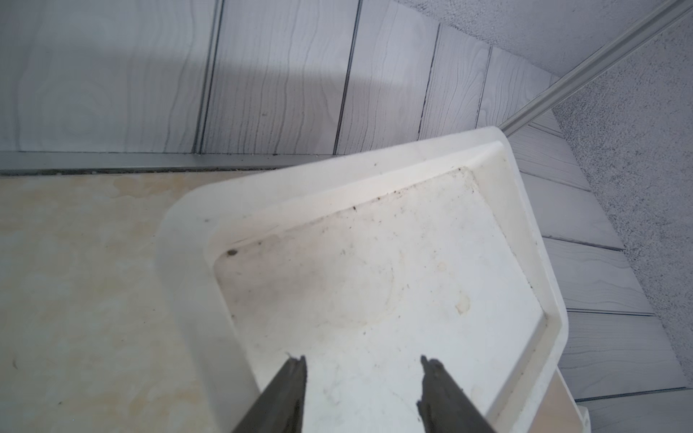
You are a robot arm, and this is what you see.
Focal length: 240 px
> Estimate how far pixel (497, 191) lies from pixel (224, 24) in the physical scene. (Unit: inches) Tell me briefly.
Measured in 3D, the distance from pixel (224, 24) to pixel (497, 191) is 12.1 inches.
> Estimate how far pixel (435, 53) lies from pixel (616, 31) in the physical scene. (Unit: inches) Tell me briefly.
Measured in 3D, the distance from pixel (616, 31) to pixel (435, 53) is 14.0 inches.
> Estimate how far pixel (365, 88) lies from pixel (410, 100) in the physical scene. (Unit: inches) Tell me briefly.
Measured in 3D, the distance from pixel (410, 100) to pixel (365, 88) is 4.0 inches.
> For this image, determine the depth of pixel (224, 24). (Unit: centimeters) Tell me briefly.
In camera coordinates, pixel (224, 24) has a depth of 24.3 centimeters.
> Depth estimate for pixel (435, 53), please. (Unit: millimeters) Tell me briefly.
Along the camera's viewing axis, pixel (435, 53) is 374 millimeters out.
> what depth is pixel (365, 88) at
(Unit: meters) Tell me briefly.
Looking through the camera, pixel (365, 88) is about 0.373 meters away.
